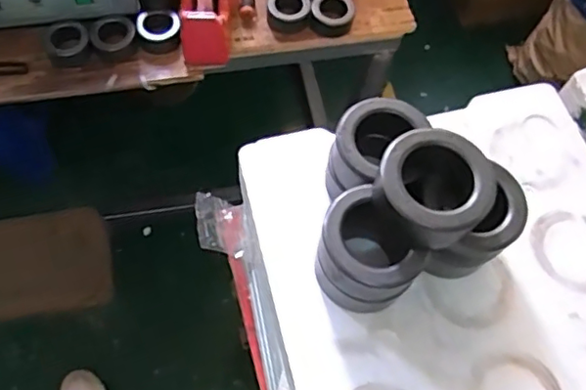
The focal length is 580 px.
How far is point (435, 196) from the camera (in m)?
0.35
